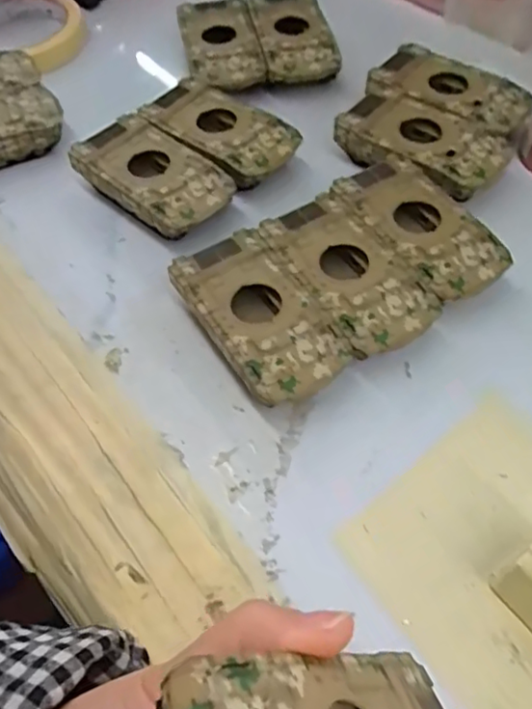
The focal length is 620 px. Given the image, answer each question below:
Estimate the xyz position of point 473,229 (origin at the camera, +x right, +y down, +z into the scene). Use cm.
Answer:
(10.5, -6.3, 32.1)

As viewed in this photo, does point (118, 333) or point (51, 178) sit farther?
point (51, 178)

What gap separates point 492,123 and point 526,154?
0.03m

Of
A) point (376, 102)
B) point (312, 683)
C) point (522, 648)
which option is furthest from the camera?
point (376, 102)

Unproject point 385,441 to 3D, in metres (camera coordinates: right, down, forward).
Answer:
(0.054, 0.039, 0.281)

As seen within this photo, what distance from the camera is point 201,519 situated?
0.26 m

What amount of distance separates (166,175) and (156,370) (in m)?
0.12

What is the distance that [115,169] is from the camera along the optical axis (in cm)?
36.5

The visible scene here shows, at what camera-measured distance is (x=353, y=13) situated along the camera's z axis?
559 millimetres

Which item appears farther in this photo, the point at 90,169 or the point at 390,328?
the point at 90,169

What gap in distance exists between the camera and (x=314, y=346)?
285mm

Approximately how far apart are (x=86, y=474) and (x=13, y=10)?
40.9cm

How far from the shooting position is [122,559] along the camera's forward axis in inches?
9.77

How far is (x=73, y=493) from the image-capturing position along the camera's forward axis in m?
0.26

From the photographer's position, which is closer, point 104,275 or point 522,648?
point 522,648

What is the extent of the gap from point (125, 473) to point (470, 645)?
0.505 ft

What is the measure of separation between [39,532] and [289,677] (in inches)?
6.10

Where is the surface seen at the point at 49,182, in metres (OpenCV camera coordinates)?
(-0.136, -0.107, 0.397)

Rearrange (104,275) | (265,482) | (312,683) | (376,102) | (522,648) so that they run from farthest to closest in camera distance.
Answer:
(376,102), (104,275), (265,482), (522,648), (312,683)

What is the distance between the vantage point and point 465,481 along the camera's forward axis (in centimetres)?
26.8

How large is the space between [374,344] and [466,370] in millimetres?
50

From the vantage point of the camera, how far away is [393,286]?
302 millimetres

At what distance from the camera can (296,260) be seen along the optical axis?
12.38 inches
